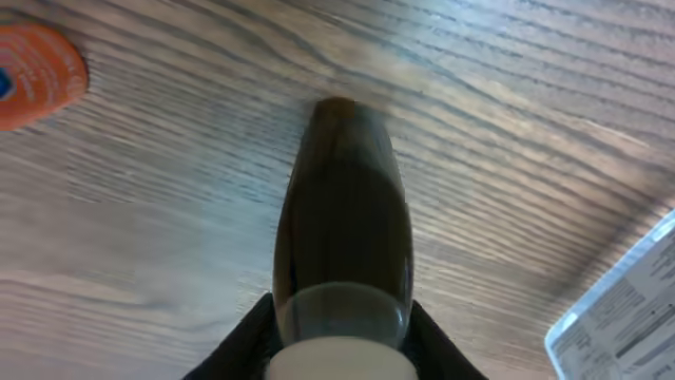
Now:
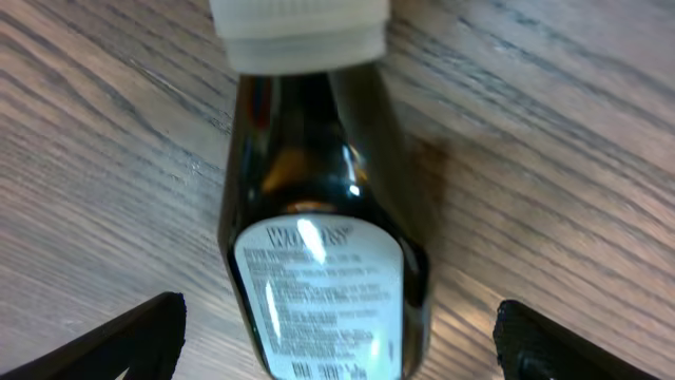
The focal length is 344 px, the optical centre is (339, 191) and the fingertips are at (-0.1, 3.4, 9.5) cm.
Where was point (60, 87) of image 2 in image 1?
[257, 46]
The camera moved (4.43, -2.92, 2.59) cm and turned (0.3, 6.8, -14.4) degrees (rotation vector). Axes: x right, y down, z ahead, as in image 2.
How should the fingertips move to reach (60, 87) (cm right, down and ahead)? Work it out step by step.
Match in image 1: (257, 46)
Lens distortion: small
Corrected for the turn = (257, 46) rotated by (-0.3, -6.8, 14.4) degrees = (253, 22)
Parallax in x = 253 − 60 = 193 px
Pixels from centre = 253 − 339 = -86 px
Depth = (focal length × move right − pixels from centre × move ahead) ÷ parallax = (344 × 4.43 − (-86) × 2.59) ÷ 193 = (1523.92 − (-222.74)) ÷ 193 = 1746.66 ÷ 193 = 9.1 cm
Right of the camera = (x − centre x) × depth ÷ focal length = (60 − 339) × 9.1 ÷ 344 = -7.4 cm
Down from the camera = (y − centre y) × depth ÷ focal length = (87 − 191) × 9.1 ÷ 344 = -2.8 cm
From the fingertips = (right, down, depth) − fingertips = (-7.4, -2.8, 9.1) − (-0.1, 3.4, 9.5) = (-7.3, -6.2, -0.4) cm
Between the fingers? no
